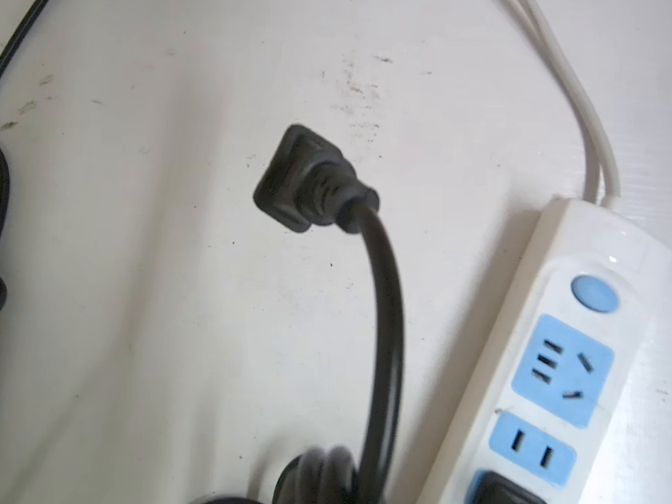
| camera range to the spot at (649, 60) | 237 millimeters. |
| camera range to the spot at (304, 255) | 226 millimeters. |
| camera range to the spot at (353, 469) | 86 millimeters. |
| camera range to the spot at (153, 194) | 231 millimeters. |
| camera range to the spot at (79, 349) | 220 millimeters. |
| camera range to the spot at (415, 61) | 239 millimeters. |
